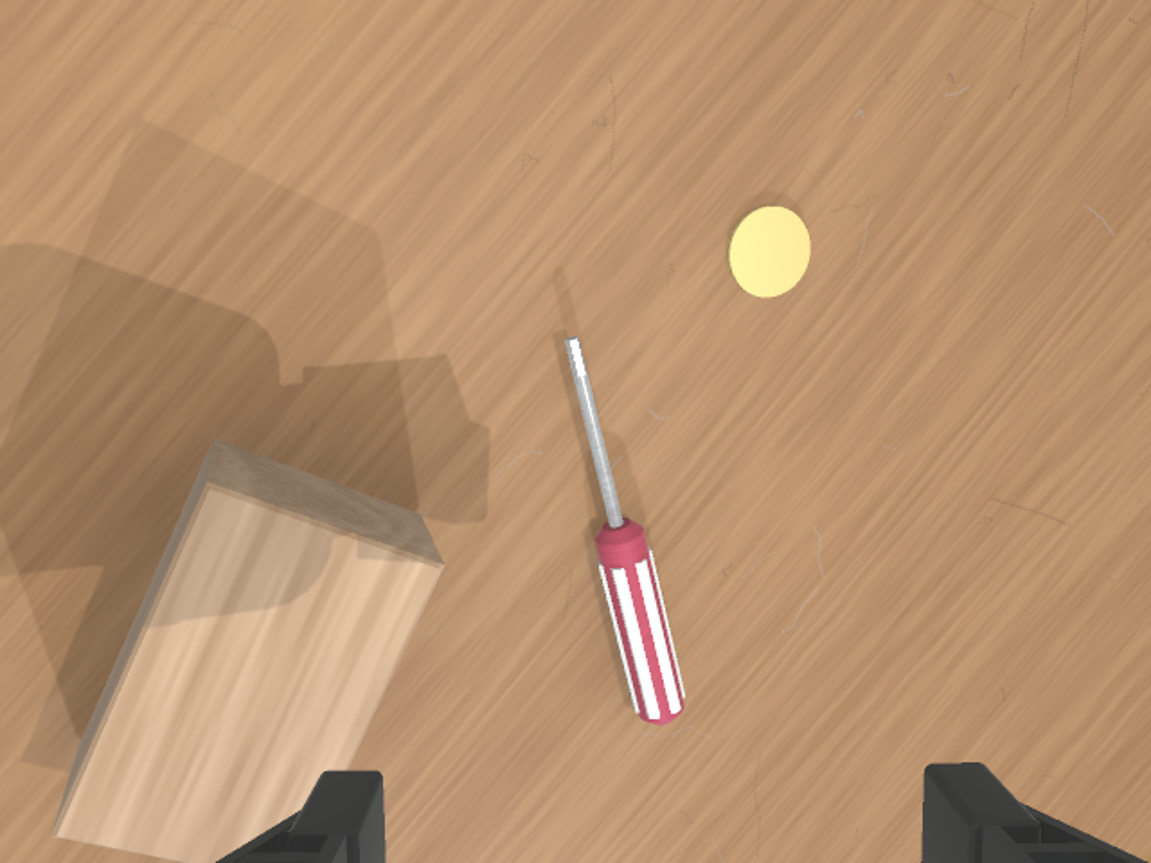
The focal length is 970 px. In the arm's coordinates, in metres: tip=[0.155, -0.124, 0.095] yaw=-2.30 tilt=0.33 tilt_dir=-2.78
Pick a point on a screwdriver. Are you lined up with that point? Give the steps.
Screwdriver: pixel (630, 581)
Going straight down, the gripper lands at: (450, 496)
Offset right in the picture ≈ 0.046 m
Offset up in the picture ≈ -0.026 m
Picture right, in the arm's axes = (cos(yaw), sin(yaw)) = (cos(-2.30), sin(-2.30)) = (-0.666, -0.746)
Picture up, in the arm's axes = (-sin(yaw), cos(yaw)) = (0.746, -0.666)
Move = offset right × picture right + offset up × picture up = 0.046 × (-0.666, -0.746) + (-0.026) × (0.746, -0.666) = (-0.050, -0.017) m
New position = tip + move = (0.155, -0.124) + (-0.050, -0.017) = (0.105, -0.141) m
Length of the move = √((-0.050)² + (-0.017)²) = 0.053 m
Lined up (within 0.02 m)? 0.053 ≥ 0.02, so no
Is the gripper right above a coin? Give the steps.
Coin: pixel (768, 250)
Going straight down, the gripper lands at: (450, 496)
Offset right in the picture ≈ 0.092 m
Offset up in the picture ≈ 0.062 m
Picture right, in the arm's axes = (cos(yaw), sin(yaw)) = (cos(-2.30), sin(-2.30)) = (-0.666, -0.746)
Picture up, in the arm's axes = (-sin(yaw), cos(yaw)) = (0.746, -0.666)
Move = offset right × picture right + offset up × picture up = 0.092 × (-0.666, -0.746) + 0.062 × (0.746, -0.666) = (-0.015, -0.110) m
New position = tip + move = (0.155, -0.124) + (-0.015, -0.110) = (0.140, -0.234) m
Length of the move = √((-0.015)² + (-0.110)²) = 0.111 m
Lined up (within 0.02 m)? 0.111 ≥ 0.02, so no
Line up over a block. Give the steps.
Block: pixel (249, 660)
Going straight down, the gripper lands at: (450, 496)
Offset right in the picture ≈ -0.054 m
Offset up in the picture ≈ -0.020 m
Picture right, in the arm's axes = (cos(yaw), sin(yaw)) = (cos(-2.30), sin(-2.30)) = (-0.666, -0.746)
Picture up, in the arm's axes = (-sin(yaw), cos(yaw)) = (0.746, -0.666)
Move = offset right × picture right + offset up × picture up = -0.054 × (-0.666, -0.746) + (-0.020) × (0.746, -0.666) = (0.021, 0.054) m
New position = tip + move = (0.155, -0.124) + (0.021, 0.054) = (0.176, -0.070) m
Length of the move = √(0.021² + 0.054²) = 0.058 m
Lined up to begin with (within 0.02 m)? 0.058 ≥ 0.02, so no
